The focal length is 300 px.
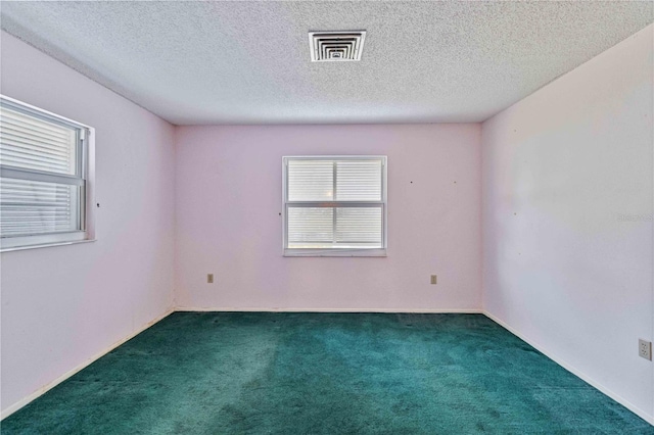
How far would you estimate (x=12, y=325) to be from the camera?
72.3 inches

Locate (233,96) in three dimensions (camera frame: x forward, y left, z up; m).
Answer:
(2.74, 0.86, 1.11)

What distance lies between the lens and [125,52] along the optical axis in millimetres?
2004

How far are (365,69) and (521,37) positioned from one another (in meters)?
0.99

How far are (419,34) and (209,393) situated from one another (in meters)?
2.68

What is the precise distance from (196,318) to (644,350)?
3803 millimetres

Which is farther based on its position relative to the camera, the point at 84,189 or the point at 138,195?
the point at 138,195

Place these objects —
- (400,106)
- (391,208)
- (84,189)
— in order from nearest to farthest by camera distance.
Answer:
(84,189)
(400,106)
(391,208)

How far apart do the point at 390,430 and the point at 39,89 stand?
10.2ft

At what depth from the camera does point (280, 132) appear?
12.1 feet

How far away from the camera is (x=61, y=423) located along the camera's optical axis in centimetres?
173

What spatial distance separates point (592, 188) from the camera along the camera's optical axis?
212 centimetres

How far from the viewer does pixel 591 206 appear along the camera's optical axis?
2.13 meters

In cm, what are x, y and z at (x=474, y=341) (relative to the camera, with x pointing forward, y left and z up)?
(283, -140, -118)

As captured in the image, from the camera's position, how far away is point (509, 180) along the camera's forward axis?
312 cm

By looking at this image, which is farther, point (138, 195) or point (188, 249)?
point (188, 249)

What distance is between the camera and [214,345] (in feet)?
9.01

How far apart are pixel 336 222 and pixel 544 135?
2250mm

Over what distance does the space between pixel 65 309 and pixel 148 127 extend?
1941mm

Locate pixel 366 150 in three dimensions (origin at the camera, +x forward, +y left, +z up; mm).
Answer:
(3676, -485, 826)

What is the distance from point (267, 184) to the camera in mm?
3705

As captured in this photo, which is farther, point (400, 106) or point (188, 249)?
point (188, 249)

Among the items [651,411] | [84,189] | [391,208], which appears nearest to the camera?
[651,411]
